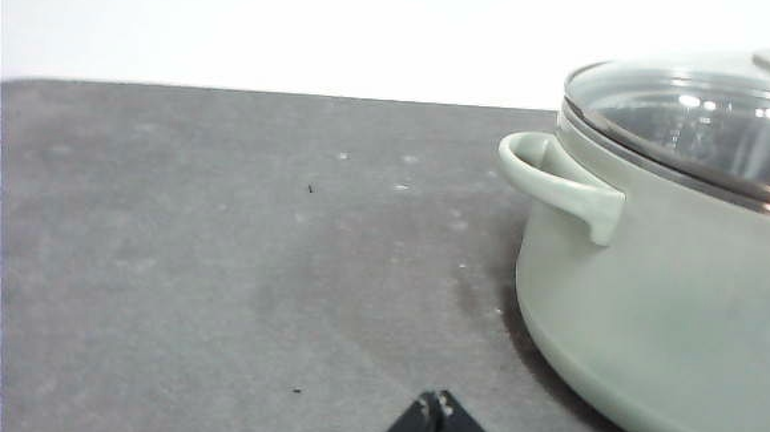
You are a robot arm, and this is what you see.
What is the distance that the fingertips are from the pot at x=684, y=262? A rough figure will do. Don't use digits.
Fourteen centimetres.

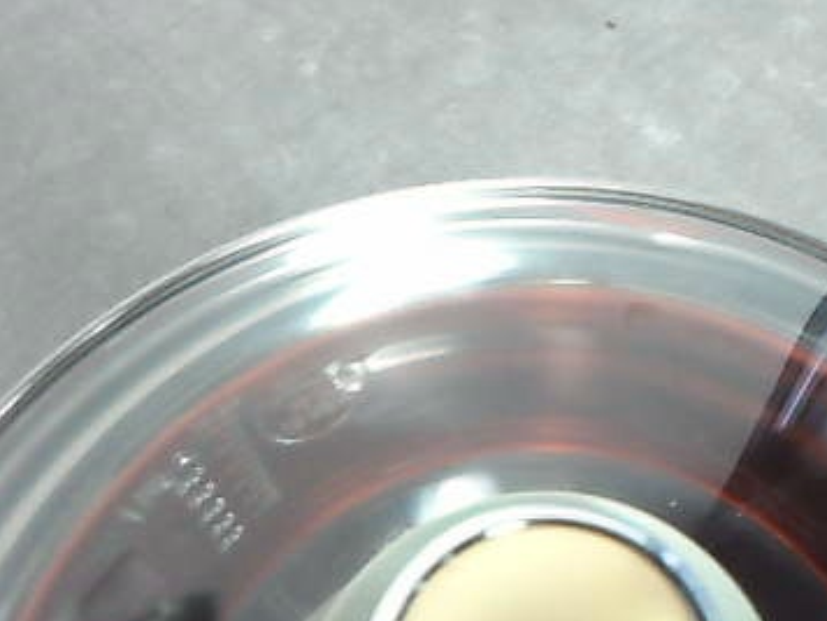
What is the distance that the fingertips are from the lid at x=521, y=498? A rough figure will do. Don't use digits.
Two centimetres.

